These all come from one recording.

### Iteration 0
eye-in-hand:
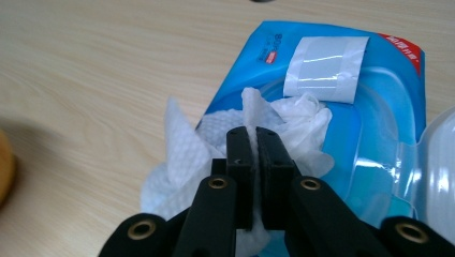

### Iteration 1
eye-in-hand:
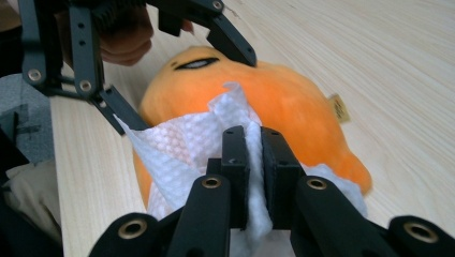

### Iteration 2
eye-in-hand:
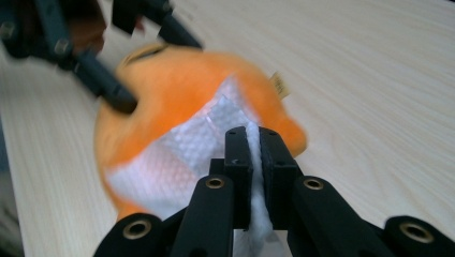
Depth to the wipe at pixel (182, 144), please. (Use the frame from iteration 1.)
The depth of the wipe at pixel (182, 144) is 10.5 cm.
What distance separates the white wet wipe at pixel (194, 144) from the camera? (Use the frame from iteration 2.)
In camera coordinates, the white wet wipe at pixel (194, 144) has a depth of 10.6 cm.
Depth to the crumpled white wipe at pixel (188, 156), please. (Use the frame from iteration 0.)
The camera depth at the crumpled white wipe at pixel (188, 156) is 10.9 cm.
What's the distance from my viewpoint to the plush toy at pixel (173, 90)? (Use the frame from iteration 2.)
Judging by eye, the plush toy at pixel (173, 90) is 13.4 cm from the camera.
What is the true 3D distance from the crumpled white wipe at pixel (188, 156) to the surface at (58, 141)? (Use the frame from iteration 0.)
The direct distance between the crumpled white wipe at pixel (188, 156) and the surface at (58, 141) works out to 18.2 cm.
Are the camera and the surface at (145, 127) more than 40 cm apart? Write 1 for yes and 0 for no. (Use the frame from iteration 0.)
0
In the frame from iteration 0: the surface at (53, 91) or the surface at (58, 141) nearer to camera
Of the surface at (53, 91) and the surface at (58, 141), the shallower in depth is the surface at (58, 141).
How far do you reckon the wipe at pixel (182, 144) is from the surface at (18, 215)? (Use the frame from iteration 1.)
The distance of the wipe at pixel (182, 144) from the surface at (18, 215) is about 28.3 cm.
